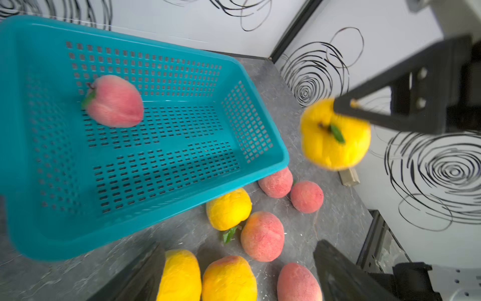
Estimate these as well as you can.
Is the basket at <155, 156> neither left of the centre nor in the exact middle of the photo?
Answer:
no
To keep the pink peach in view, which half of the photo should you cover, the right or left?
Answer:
right
